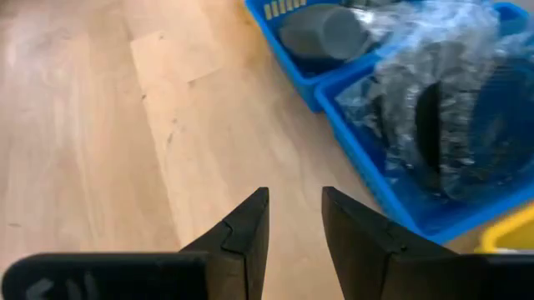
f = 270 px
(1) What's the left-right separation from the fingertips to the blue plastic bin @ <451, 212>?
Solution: 9.3 cm right
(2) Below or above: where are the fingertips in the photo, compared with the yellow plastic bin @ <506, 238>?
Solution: above
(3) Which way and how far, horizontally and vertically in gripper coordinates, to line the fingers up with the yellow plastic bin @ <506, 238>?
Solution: 10.5 cm right; 2.9 cm down
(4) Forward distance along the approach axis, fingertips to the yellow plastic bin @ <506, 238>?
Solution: 1.0 cm
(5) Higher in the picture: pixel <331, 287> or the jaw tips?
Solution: the jaw tips
